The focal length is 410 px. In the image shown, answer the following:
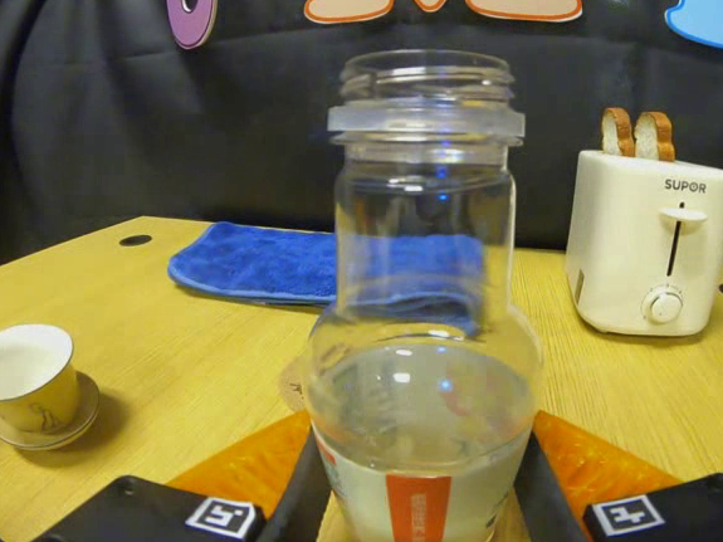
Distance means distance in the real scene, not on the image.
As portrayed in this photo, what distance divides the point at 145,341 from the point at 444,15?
1.650ft

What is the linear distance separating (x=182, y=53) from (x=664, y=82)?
2.325ft

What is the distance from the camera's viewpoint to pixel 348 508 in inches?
4.19

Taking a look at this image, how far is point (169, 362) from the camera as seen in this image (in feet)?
0.89

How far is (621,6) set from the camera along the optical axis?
11.97 inches

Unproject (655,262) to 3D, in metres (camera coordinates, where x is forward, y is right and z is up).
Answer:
(0.234, 0.211, 0.003)

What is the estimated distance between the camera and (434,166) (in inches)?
2.94

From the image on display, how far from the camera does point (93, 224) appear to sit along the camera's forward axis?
2.141 feet

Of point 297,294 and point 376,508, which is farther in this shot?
point 297,294

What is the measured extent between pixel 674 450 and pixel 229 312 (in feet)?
1.17

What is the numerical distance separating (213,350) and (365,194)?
0.841 ft

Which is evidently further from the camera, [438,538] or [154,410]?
[154,410]

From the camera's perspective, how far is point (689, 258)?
0.22 metres

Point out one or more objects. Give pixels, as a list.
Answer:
- matching saucer [48, 440]

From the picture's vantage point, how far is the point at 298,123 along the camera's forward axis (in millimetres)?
516

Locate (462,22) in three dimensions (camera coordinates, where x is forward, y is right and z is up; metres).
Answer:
(0.382, 0.109, 0.336)

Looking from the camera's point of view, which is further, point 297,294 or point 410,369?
point 297,294

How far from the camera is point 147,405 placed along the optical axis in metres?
0.22
